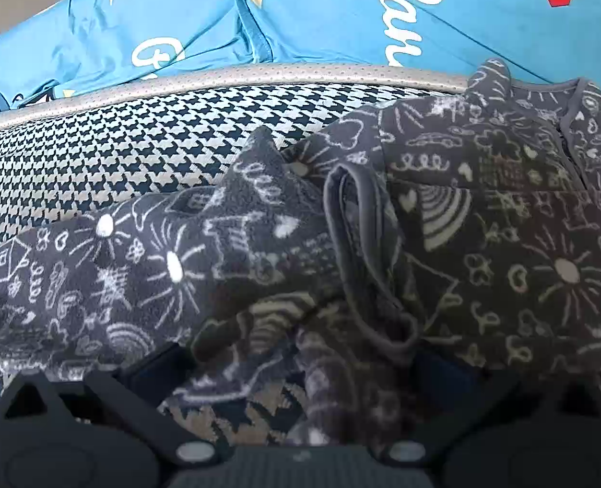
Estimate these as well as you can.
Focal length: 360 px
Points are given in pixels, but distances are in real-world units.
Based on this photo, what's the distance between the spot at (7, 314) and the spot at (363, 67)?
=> 14.6 in
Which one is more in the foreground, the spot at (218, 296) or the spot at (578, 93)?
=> the spot at (218, 296)
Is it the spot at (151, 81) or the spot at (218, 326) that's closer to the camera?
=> the spot at (218, 326)
